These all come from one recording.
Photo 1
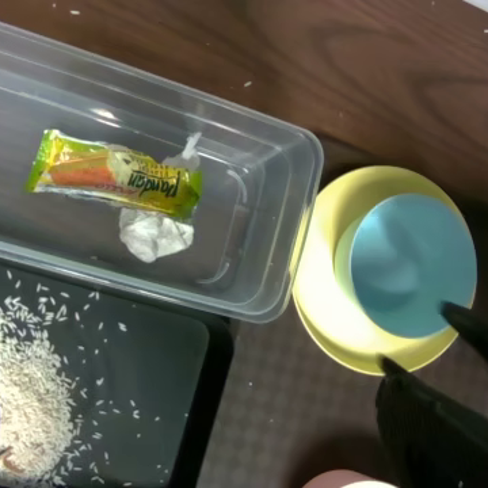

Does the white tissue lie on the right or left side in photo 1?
left
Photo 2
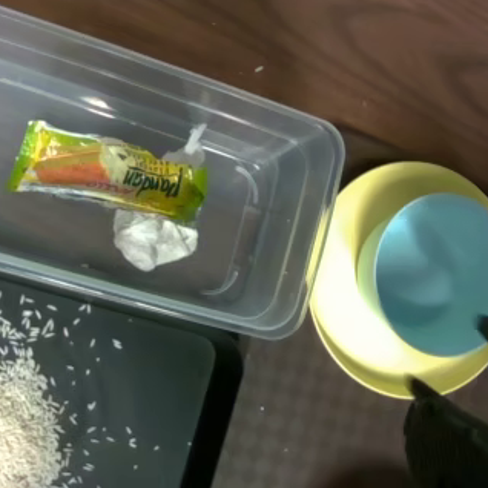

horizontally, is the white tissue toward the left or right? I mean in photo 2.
left
